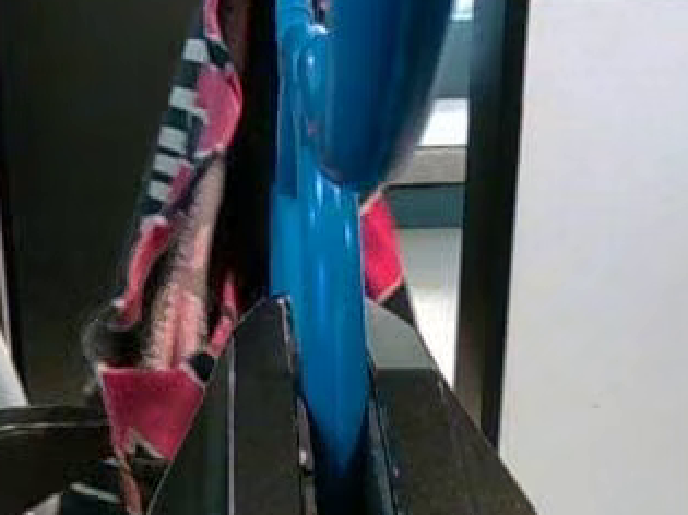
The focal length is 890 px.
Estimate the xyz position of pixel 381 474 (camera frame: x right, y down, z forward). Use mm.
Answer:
(3, 18, 74)

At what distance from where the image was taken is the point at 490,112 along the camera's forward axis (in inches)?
46.02

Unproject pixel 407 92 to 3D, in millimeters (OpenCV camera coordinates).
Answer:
(5, -13, 68)

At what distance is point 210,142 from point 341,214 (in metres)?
0.060

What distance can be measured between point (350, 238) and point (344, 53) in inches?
0.94

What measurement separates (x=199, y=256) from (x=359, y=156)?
0.070m

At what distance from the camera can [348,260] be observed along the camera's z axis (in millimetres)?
86

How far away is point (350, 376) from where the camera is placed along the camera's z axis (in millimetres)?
82

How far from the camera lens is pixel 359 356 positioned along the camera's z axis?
0.272 feet

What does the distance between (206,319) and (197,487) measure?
67 millimetres

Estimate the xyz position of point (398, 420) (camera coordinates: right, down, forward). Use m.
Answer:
(0.005, 0.014, 0.079)

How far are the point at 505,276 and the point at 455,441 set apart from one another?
3.714ft

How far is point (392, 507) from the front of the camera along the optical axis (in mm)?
71

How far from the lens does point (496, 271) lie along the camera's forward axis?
1.192 m

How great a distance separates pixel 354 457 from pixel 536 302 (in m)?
1.148

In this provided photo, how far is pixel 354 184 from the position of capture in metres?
0.075

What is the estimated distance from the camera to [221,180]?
141 mm

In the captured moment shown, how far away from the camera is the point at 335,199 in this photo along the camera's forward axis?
87 millimetres
